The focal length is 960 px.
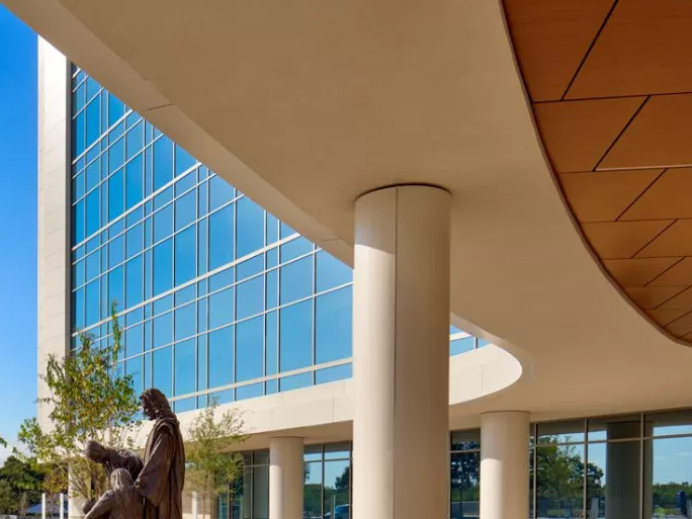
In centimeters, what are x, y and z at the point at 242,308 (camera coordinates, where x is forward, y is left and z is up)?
(3346, 362, -170)

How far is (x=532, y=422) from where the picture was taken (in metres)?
27.0

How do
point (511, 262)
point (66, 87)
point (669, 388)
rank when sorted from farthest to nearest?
1. point (66, 87)
2. point (669, 388)
3. point (511, 262)

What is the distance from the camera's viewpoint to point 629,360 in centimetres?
1536

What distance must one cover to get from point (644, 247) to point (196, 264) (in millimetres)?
28414

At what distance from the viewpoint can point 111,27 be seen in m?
4.89

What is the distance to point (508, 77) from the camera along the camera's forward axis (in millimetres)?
5537

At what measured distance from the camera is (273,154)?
678 centimetres

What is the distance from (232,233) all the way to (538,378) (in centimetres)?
1900

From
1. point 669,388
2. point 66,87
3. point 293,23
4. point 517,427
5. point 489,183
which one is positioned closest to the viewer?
point 293,23

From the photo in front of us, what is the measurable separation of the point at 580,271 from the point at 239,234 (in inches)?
972

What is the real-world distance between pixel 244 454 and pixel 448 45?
35193mm

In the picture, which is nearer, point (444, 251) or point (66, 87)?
point (444, 251)

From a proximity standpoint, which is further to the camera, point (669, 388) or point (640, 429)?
point (640, 429)

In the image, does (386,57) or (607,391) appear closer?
(386,57)

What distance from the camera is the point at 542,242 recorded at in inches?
356

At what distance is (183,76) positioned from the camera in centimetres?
543

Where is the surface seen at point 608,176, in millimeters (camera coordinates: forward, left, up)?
(7600, -2072, 655)

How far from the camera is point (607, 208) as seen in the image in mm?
8380

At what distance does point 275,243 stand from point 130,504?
79.7 feet

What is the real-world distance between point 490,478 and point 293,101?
746 inches

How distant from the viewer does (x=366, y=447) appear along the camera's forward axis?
24.9ft

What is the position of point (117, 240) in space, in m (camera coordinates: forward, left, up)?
(44.43, 10.60, 0.89)
